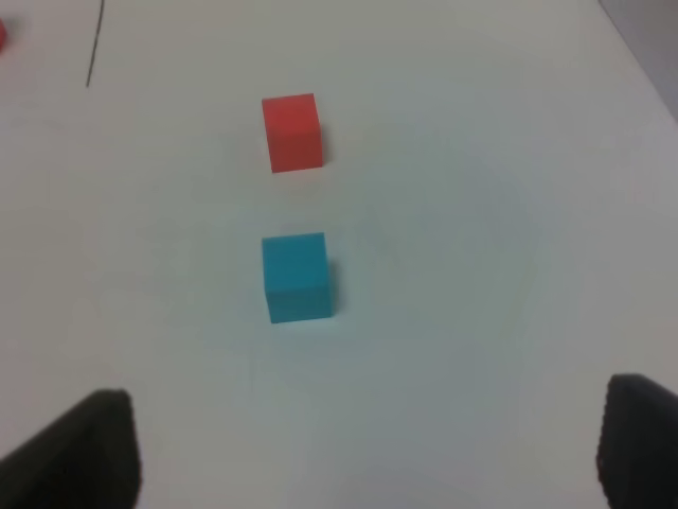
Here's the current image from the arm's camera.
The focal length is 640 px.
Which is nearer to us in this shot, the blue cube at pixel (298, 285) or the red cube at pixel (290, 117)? blue cube
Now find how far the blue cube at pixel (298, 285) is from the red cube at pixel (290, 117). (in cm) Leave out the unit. 15.6
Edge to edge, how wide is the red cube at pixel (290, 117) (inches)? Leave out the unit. 1.6
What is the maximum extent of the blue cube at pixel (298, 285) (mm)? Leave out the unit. 56
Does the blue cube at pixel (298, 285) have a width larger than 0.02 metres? Yes.
